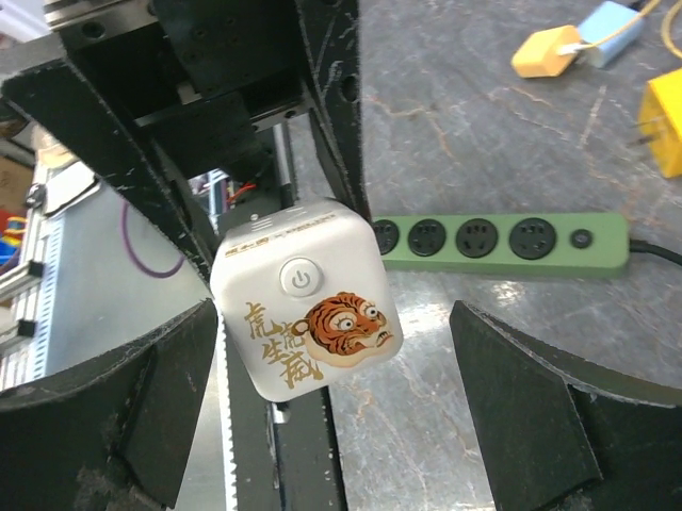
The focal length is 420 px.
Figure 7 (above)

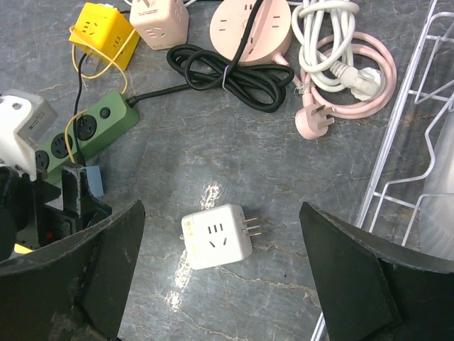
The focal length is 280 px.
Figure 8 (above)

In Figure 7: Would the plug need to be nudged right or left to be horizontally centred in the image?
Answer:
left
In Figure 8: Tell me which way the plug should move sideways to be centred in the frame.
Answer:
left
